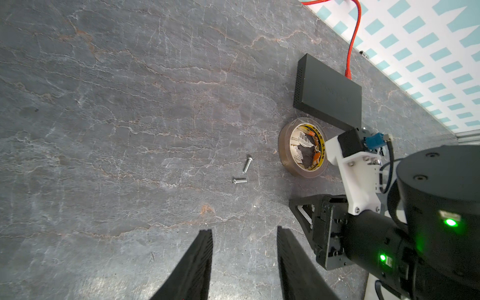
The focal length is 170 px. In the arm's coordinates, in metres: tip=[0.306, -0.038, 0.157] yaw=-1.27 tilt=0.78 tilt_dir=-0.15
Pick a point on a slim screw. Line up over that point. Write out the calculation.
Slim screw: pixel (249, 157)
Spot straight below the gripper: (199, 209)
Gap right in the image ~ 0.073 m
Gap up in the image ~ 0.069 m
Image right, in the arm's axes = (cos(yaw), sin(yaw)) = (cos(-1.27), sin(-1.27)) = (0.296, -0.955)
Image up, in the arm's axes = (-sin(yaw), cos(yaw)) = (0.955, 0.296)
Move = gap right * image right + gap up * image up = 0.073 * (0.296, -0.955) + 0.069 * (0.955, 0.296) = (0.088, -0.049) m
Goal = tip + move = (0.306, -0.038) + (0.088, -0.049) = (0.394, -0.087) m
Length of the move = sqrt(0.088**2 + (-0.049)**2) = 0.101 m
Already lined up (within 0.02 m)? 0.101 >= 0.02, so no
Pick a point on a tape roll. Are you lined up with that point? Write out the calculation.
Tape roll: pixel (302, 123)
Spot straight below the gripper: (199, 209)
Gap right in the image ~ 0.167 m
Gap up in the image ~ 0.128 m
Image right, in the arm's axes = (cos(yaw), sin(yaw)) = (cos(-1.27), sin(-1.27)) = (0.296, -0.955)
Image up, in the arm's axes = (-sin(yaw), cos(yaw)) = (0.955, 0.296)
Move = gap right * image right + gap up * image up = 0.167 * (0.296, -0.955) + 0.128 * (0.955, 0.296) = (0.172, -0.122) m
Goal = tip + move = (0.306, -0.038) + (0.172, -0.122) = (0.478, -0.160) m
Length of the move = sqrt(0.172**2 + (-0.122)**2) = 0.211 m
Lined up (within 0.02 m)? 0.211 >= 0.02, so no
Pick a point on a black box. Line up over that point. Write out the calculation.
Black box: pixel (327, 96)
Spot straight below the gripper: (199, 209)
Gap right in the image ~ 0.229 m
Gap up in the image ~ 0.185 m
Image right, in the arm's axes = (cos(yaw), sin(yaw)) = (cos(-1.27), sin(-1.27)) = (0.296, -0.955)
Image up, in the arm's axes = (-sin(yaw), cos(yaw)) = (0.955, 0.296)
Move = gap right * image right + gap up * image up = 0.229 * (0.296, -0.955) + 0.185 * (0.955, 0.296) = (0.244, -0.164) m
Goal = tip + move = (0.306, -0.038) + (0.244, -0.164) = (0.550, -0.202) m
Length of the move = sqrt(0.244**2 + (-0.164)**2) = 0.294 m
Already lined up (within 0.02 m)? 0.294 >= 0.02, so no
